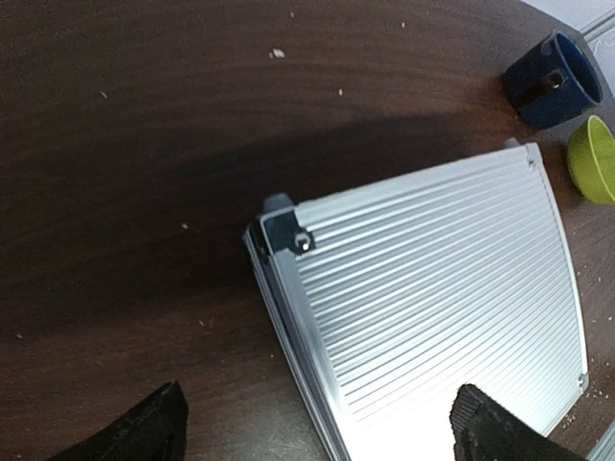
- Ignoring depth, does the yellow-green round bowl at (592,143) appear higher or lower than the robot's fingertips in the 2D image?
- The yellow-green round bowl at (592,143) is higher in the 2D image.
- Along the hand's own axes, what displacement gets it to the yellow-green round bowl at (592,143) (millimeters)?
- Go 300 mm to the right, 78 mm up and 216 mm forward.
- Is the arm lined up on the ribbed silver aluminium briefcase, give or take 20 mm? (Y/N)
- N
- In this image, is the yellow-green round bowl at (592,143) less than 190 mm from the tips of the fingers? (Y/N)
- N
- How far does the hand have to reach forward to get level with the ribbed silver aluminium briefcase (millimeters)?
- It's 60 mm.
